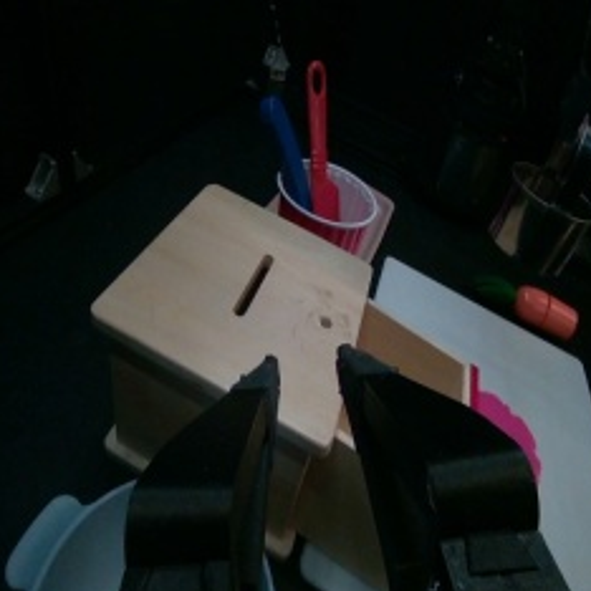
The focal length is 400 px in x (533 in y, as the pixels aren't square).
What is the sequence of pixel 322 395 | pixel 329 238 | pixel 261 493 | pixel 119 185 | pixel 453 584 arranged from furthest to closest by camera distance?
pixel 119 185
pixel 329 238
pixel 322 395
pixel 261 493
pixel 453 584

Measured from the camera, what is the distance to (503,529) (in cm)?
7.1

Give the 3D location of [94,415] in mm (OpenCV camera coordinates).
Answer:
(-156, 70, 305)

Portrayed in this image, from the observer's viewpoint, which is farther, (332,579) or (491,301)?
(491,301)

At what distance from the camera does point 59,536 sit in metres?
0.20

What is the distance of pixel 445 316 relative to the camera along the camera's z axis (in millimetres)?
509

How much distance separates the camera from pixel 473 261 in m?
0.62

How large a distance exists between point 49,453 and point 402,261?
1.509ft

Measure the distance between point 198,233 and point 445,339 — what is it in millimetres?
327

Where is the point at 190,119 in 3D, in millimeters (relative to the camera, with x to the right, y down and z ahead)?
(-176, -221, 667)

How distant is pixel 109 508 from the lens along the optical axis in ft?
0.72

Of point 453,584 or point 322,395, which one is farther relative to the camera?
point 322,395

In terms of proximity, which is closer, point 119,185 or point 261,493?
point 261,493

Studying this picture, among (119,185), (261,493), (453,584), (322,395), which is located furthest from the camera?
(119,185)

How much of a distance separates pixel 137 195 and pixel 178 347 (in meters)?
0.33

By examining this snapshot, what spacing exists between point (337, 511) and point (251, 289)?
0.12 meters

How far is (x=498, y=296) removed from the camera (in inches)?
21.89

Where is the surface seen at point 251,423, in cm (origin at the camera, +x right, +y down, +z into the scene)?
(-1.1, 2.3, 9.4)

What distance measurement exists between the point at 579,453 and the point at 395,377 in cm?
42.7

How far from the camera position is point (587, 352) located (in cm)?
54.7

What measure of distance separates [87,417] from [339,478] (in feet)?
0.65

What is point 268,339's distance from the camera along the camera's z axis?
0.24 meters

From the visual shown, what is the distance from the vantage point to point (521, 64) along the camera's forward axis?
1.979 ft
